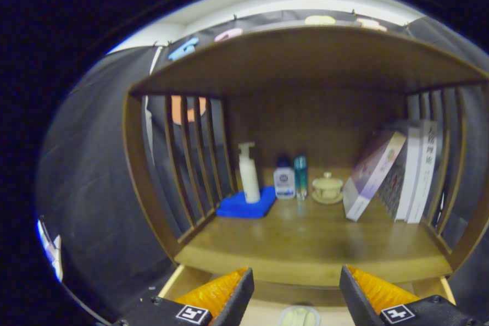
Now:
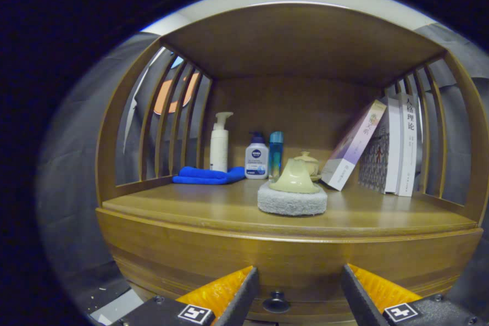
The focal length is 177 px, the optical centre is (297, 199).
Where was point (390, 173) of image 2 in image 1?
[401, 206]
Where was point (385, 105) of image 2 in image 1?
[405, 137]
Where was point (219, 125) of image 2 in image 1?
[244, 156]
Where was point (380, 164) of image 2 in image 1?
[395, 192]
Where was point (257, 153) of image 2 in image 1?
[285, 177]
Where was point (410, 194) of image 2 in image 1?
[418, 221]
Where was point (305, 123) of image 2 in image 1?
[327, 142]
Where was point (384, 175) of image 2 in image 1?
[397, 206]
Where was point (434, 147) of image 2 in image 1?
[445, 188]
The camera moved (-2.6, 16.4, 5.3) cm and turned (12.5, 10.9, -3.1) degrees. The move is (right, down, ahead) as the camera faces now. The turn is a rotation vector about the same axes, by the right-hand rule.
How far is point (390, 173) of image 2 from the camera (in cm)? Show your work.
Same point in image 1: (401, 206)
Lens distortion: too large to triangulate
Depth by eye ≈ 31.9 cm
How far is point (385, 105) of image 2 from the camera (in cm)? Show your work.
Same point in image 1: (405, 137)
Lens distortion: too large to triangulate
Depth by eye ≈ 28.6 cm
